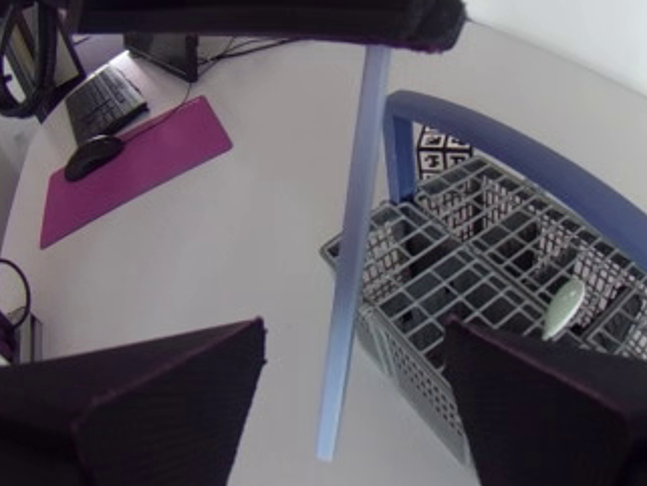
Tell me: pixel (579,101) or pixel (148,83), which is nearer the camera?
pixel (579,101)
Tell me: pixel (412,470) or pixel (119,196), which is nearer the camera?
pixel (412,470)
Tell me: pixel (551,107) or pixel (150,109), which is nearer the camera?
pixel (551,107)
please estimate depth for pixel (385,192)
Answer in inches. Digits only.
20.2
